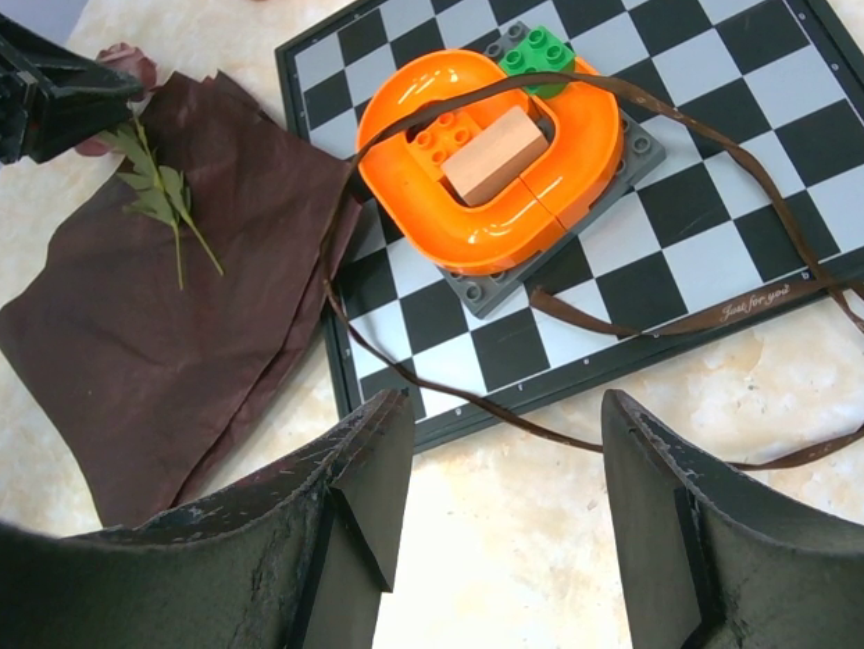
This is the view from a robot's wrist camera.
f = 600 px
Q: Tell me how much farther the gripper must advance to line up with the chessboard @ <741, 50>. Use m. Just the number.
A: 0.223
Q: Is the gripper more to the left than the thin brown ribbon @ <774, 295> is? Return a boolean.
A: True
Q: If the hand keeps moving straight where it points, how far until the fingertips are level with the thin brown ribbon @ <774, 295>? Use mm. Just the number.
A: 92
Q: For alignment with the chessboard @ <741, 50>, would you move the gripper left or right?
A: right
